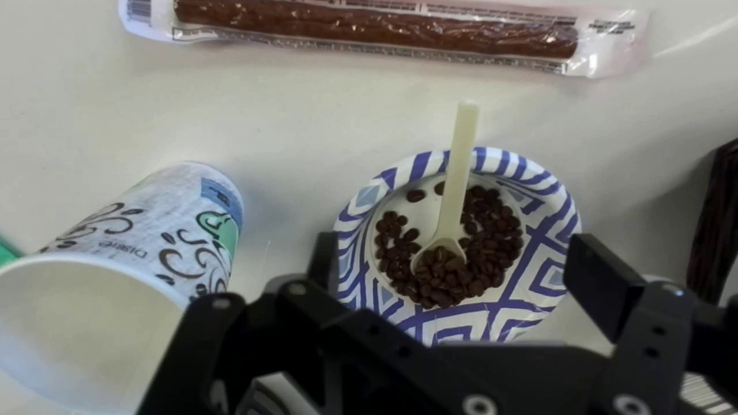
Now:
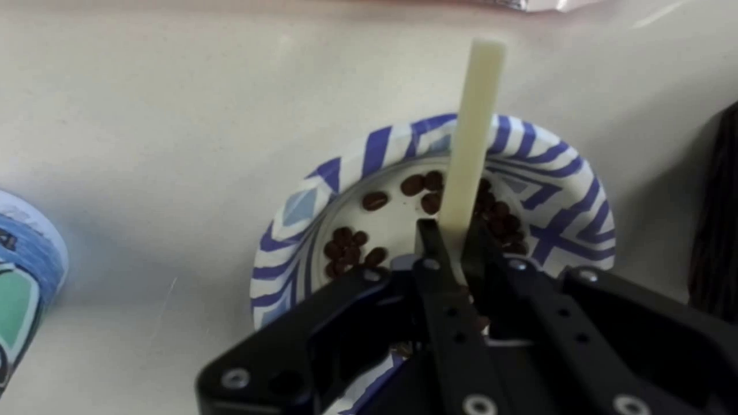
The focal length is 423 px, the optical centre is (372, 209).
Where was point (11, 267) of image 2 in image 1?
[229, 217]
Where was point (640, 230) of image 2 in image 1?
[647, 233]
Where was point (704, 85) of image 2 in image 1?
[702, 128]
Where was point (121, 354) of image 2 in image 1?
[262, 282]
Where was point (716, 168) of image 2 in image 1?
[710, 191]
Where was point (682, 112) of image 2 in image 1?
[684, 147]
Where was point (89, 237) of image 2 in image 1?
[258, 202]
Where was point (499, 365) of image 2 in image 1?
on the gripper
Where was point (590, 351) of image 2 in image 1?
on the gripper
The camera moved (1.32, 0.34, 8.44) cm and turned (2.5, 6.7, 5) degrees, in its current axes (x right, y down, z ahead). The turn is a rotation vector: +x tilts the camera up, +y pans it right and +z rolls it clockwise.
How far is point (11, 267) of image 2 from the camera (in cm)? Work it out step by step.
Match in image 1: (229, 217)
Lens distortion: small
Corrected for the turn = (229, 217) rotated by (-2.5, -6.7, -5) degrees = (173, 252)
Shift in x = 173 - 11 = 162 px
Pixels from centre = 173 - 372 = -199 px
Depth = (focal length × move right - pixels from centre × move ahead) / shift = (423 × 1.32 - (-199) × 8.44) / 162 = (558.36 - (-1679.56)) / 162 = 2237.92 / 162 = 13.8 cm
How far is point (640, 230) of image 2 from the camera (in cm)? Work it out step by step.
Match in image 1: (647, 233)
Lens distortion: small
Corrected for the turn = (647, 233) rotated by (-2.5, -6.7, -5) degrees = (584, 229)
Shift in x = 584 - 640 = -56 px
Pixels from centre = 584 - 372 = 212 px
Depth = (focal length × move right - pixels from centre × move ahead) / shift = (423 × 1.32 - 212 × 8.44) / (-56) = (558.36 - 1789.28) / (-56) = -1230.92 / (-56) = 22.0 cm
